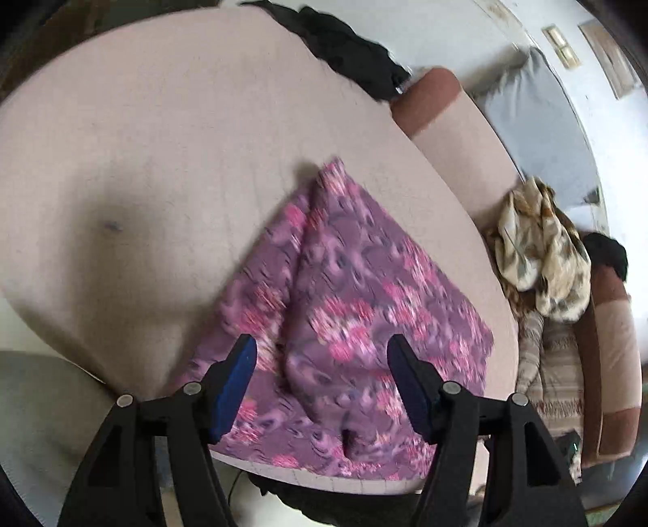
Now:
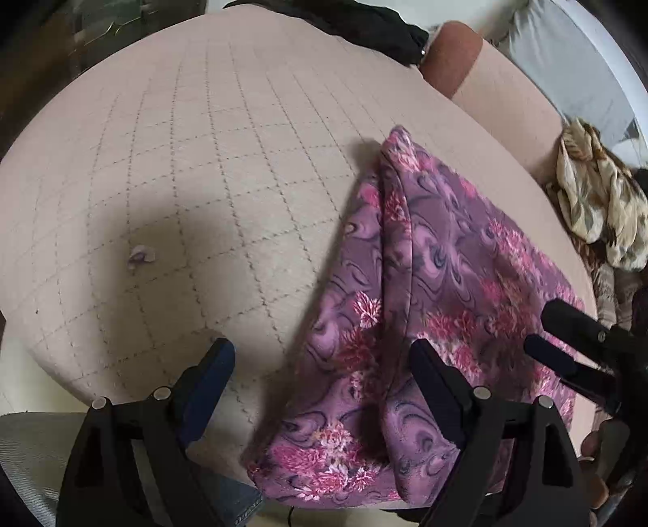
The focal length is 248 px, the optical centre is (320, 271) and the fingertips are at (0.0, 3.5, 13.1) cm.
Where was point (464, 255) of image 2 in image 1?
[368, 262]
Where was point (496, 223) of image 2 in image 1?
[409, 240]
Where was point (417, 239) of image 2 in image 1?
[328, 245]
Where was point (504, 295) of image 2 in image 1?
[404, 295]
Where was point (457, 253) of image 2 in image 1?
[361, 260]
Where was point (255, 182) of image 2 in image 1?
[205, 181]
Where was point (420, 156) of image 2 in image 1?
[348, 183]
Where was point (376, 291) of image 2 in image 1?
[278, 284]
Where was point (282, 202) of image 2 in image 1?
[222, 202]
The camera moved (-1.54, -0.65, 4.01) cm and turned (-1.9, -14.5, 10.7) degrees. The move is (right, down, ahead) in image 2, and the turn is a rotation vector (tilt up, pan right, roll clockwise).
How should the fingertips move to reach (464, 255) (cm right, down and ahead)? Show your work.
Match in image 1: (368, 262)
Lens distortion: too large to triangulate
Depth by eye ≈ 15.4 cm
Right of the camera ≈ 10.1 cm
Down from the camera ≈ -1.1 cm
From the fingertips = (right, down, depth) - fingertips = (10.1, -1.1, 15.4) - (0.0, 3.5, 13.1) = (10.1, -4.6, 2.3) cm
Between the fingers? no
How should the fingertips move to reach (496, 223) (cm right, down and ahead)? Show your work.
Match in image 1: (409, 240)
Lens distortion: too large to triangulate
Depth by eye ≈ 18.2 cm
Right of the camera ≈ 16.0 cm
Down from the camera ≈ -4.4 cm
From the fingertips = (right, down, depth) - fingertips = (16.0, -4.4, 18.2) - (0.0, 3.5, 13.1) = (16.0, -7.9, 5.1) cm
Between the fingers? no
